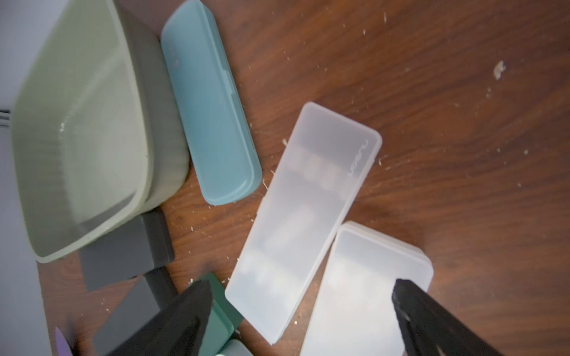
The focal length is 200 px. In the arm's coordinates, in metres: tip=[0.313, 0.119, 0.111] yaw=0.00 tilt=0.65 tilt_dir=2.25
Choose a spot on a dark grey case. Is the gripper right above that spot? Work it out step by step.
Dark grey case: pixel (133, 250)
Where the gripper would land: (332, 248)
Gap right in the picture ~ -0.268 m
Gap up in the picture ~ -0.037 m
Picture right, in the arm's axes = (cos(yaw), sin(yaw)) = (cos(0.00), sin(0.00)) = (1.000, 0.000)
Picture up, in the arm's axes = (-sin(yaw), cos(yaw)) = (0.000, 1.000)
Move = gap right * picture right + gap up * picture up = -0.268 * (1.000, 0.000) + (-0.037) * (0.000, 1.000) = (-0.268, -0.037) m
Goal = tip + move = (0.313, 0.119) + (-0.268, -0.037) = (0.045, 0.082) m
Length of the move = sqrt((-0.268)**2 + (-0.037)**2) = 0.271 m
Lined up (within 0.02 m)? 0.271 >= 0.02, so no
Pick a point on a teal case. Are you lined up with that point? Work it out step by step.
Teal case: pixel (214, 122)
Where the gripper would land: (332, 248)
Gap right in the picture ~ -0.125 m
Gap up in the picture ~ 0.109 m
Picture right, in the arm's axes = (cos(yaw), sin(yaw)) = (cos(0.00), sin(0.00)) = (1.000, 0.000)
Picture up, in the arm's axes = (-sin(yaw), cos(yaw)) = (0.000, 1.000)
Move = gap right * picture right + gap up * picture up = -0.125 * (1.000, 0.000) + 0.109 * (0.000, 1.000) = (-0.125, 0.109) m
Goal = tip + move = (0.313, 0.119) + (-0.125, 0.109) = (0.188, 0.228) m
Length of the move = sqrt((-0.125)**2 + 0.109**2) = 0.166 m
Lined up (within 0.02 m)? 0.166 >= 0.02, so no
